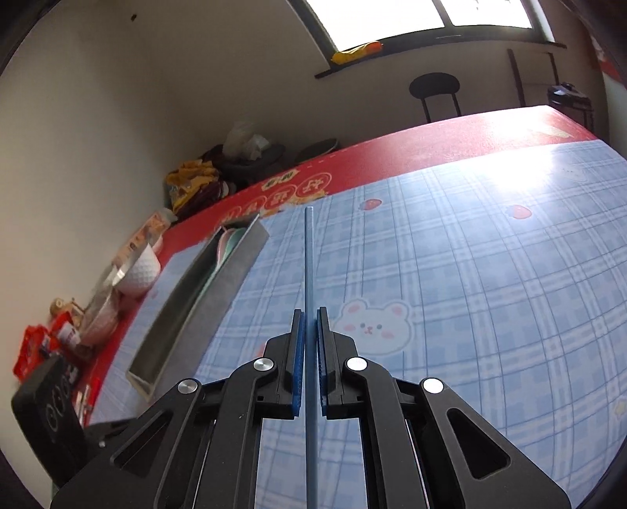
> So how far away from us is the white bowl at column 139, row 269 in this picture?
44.7 centimeters.
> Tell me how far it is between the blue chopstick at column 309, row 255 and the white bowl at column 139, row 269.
48.0 centimeters.
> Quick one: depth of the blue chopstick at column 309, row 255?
15.4 centimeters.
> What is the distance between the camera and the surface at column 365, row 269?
22.2 centimeters.
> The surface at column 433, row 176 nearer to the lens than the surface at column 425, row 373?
No.
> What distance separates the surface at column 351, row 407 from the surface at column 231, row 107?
139.3 centimeters.
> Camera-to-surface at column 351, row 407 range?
6.5 centimeters.
